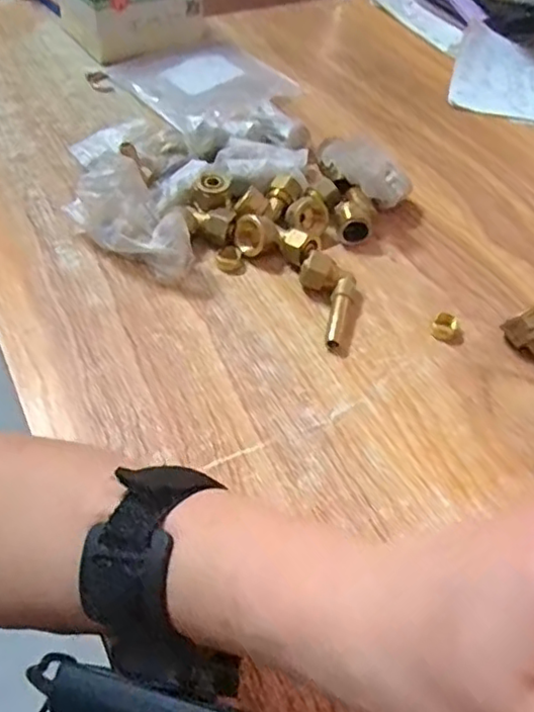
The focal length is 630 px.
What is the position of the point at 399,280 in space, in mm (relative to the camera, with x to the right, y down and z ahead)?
(90, -51, 423)

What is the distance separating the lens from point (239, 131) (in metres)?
0.482

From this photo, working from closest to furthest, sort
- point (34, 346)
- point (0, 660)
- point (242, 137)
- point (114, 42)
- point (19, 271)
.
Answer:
point (34, 346) < point (19, 271) < point (242, 137) < point (114, 42) < point (0, 660)

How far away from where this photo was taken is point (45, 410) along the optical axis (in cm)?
33.6

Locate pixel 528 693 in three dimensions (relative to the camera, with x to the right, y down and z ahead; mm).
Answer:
(55, 71, 139)

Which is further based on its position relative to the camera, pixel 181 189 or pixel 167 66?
pixel 167 66

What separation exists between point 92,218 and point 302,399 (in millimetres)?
184

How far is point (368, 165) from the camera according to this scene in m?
0.446

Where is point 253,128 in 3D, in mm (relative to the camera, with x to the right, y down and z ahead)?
(-11, -180, 484)

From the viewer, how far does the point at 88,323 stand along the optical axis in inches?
15.05

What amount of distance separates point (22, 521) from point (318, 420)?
16.8 centimetres

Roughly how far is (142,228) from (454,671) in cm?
32.1

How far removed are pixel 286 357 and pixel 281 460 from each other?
0.070m

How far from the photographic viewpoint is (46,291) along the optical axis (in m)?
0.394

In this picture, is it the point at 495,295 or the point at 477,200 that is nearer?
the point at 495,295

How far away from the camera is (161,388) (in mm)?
354

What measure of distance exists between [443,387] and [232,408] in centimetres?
12.3

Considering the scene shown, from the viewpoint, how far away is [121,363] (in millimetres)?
364

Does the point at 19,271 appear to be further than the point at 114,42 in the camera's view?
No

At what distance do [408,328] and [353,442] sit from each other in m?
0.095

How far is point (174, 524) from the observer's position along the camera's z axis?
21.5 cm

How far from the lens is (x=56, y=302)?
15.34 inches

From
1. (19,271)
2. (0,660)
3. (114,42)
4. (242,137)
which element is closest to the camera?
(19,271)
